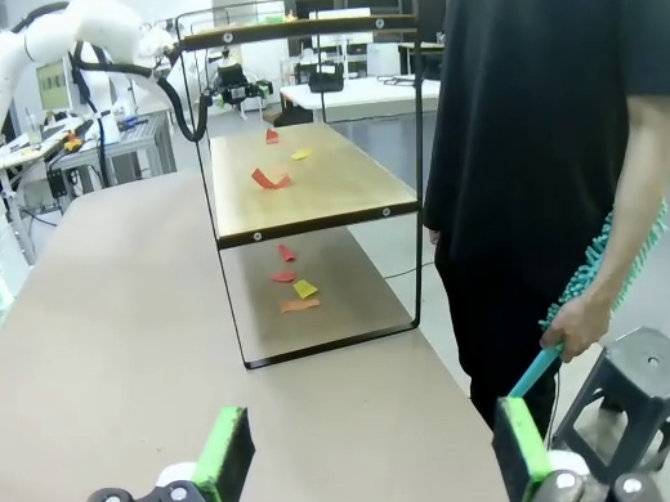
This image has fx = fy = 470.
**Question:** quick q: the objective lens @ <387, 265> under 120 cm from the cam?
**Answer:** I don't see any objective lens in this image.

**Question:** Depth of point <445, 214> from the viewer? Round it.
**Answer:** ~76 cm

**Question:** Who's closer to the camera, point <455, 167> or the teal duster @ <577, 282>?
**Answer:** the teal duster @ <577, 282>

